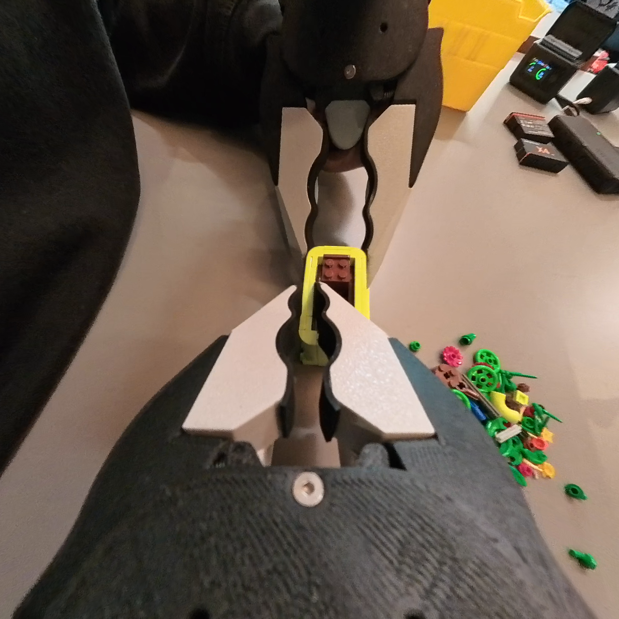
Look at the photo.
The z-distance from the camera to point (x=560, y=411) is 18.6 centimetres.
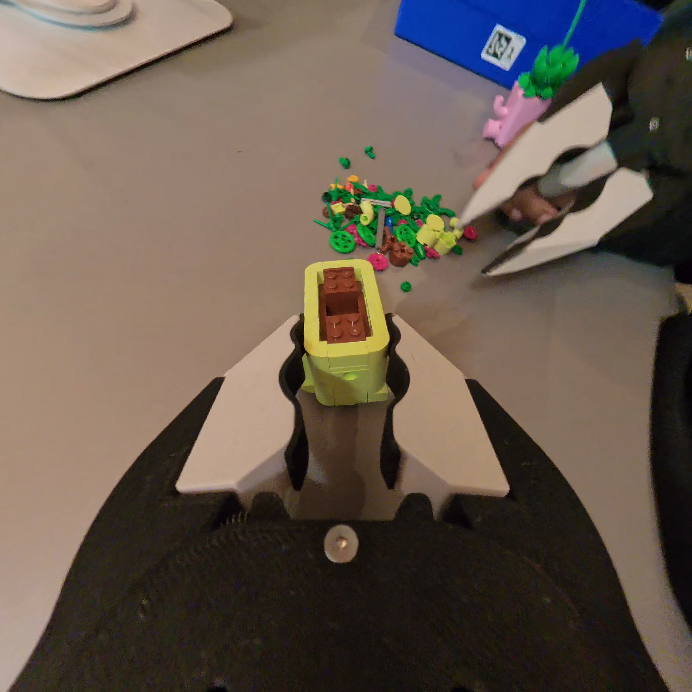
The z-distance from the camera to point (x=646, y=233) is 26.6 centimetres.
